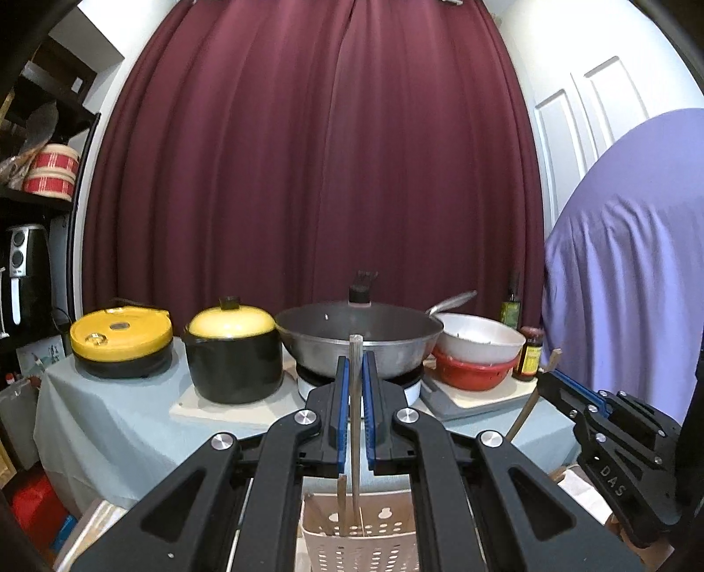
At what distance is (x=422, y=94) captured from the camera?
79.0 centimetres

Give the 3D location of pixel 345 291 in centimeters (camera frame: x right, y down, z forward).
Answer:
(-3.3, -1.6, 86.5)

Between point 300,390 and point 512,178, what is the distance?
2.981ft

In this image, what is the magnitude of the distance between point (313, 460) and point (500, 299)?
98.9cm

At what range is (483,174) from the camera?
0.86 m

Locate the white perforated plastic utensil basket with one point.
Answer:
[359, 544]

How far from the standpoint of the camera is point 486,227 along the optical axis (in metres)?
0.89

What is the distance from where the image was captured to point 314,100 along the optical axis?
2.472 ft

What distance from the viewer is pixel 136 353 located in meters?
0.42

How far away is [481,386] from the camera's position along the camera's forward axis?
0.52 metres

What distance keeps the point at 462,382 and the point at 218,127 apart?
1.10m

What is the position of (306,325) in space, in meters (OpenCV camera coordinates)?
(-0.090, 0.054, 0.485)

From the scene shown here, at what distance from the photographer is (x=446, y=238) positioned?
89.2cm

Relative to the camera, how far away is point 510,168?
0.75 m

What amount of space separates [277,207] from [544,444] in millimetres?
987

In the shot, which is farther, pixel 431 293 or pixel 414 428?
pixel 431 293

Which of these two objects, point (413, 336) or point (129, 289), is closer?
point (413, 336)

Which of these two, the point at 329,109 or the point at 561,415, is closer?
the point at 561,415
